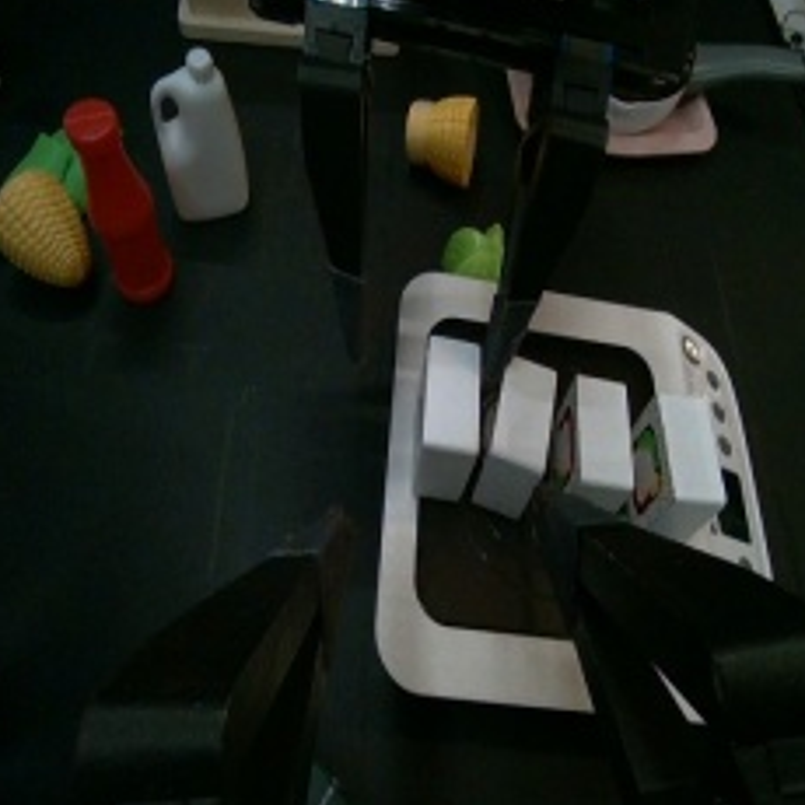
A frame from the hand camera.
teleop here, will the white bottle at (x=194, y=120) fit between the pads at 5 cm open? yep
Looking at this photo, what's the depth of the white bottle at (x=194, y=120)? About 26.4 cm.
